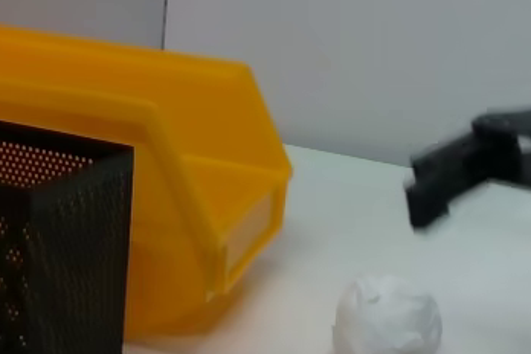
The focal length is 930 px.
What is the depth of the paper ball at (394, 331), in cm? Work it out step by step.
Real span ≈ 5.1 cm
Edge pixels: (333, 331), (441, 331)
Span in pixels = 441 − 333 = 108 px
Depth = focal length × real span ÷ span in pixels = 930 × 5.1 ÷ 108 = 43.9 cm
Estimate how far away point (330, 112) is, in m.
0.882
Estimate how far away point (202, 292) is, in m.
0.441
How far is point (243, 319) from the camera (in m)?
0.493
